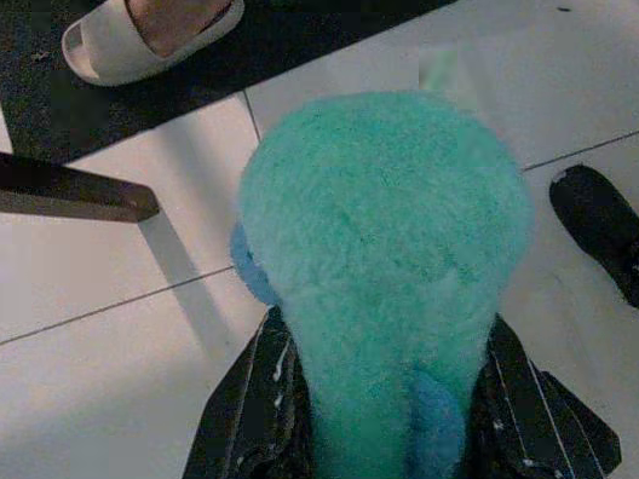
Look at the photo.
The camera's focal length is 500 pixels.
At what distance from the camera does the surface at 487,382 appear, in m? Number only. 0.076
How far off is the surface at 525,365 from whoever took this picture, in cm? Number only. 8.0
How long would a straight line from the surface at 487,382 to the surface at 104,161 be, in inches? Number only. 28.1
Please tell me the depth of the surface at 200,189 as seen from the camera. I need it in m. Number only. 0.667
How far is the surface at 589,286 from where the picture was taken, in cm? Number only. 60.2
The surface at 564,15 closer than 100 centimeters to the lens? Yes.
